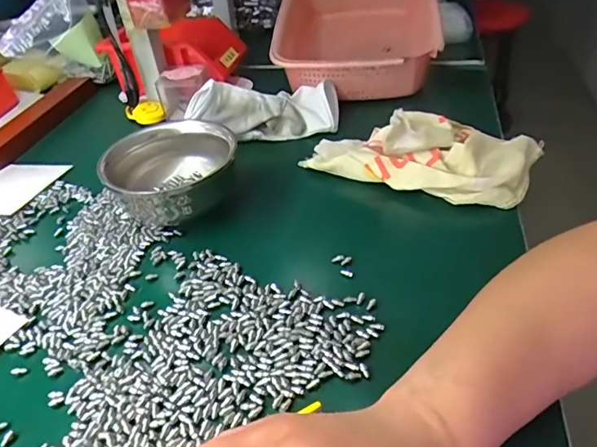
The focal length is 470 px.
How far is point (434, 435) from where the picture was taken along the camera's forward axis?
0.209 metres

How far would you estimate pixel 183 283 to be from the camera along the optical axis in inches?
15.42

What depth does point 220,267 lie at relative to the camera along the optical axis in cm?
40.1

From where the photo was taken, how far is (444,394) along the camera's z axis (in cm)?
22.3

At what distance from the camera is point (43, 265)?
42.8 cm

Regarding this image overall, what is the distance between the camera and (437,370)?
23.7cm

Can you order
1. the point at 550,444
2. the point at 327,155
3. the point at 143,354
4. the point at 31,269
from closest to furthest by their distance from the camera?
the point at 550,444 < the point at 143,354 < the point at 31,269 < the point at 327,155

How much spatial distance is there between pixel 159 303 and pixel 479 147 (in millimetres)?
319

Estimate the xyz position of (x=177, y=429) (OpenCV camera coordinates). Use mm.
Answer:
(-75, 128, 291)

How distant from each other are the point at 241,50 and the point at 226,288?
1.548ft

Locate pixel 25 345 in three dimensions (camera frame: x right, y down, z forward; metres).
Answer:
(-0.207, 0.092, 0.355)

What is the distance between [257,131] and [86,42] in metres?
0.335

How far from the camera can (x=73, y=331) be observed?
1.187ft

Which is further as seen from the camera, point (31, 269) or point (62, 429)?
point (31, 269)

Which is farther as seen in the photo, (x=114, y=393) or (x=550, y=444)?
(x=114, y=393)

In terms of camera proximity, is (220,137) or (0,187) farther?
(0,187)

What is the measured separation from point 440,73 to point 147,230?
0.493 meters

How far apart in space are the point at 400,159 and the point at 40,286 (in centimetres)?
34.6

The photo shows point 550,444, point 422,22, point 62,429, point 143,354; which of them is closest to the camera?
point 550,444

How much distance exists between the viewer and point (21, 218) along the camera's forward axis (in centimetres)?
48.5

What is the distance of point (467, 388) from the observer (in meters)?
0.224

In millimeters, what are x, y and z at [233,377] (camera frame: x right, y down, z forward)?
(-44, 104, 316)

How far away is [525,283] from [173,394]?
0.774 feet
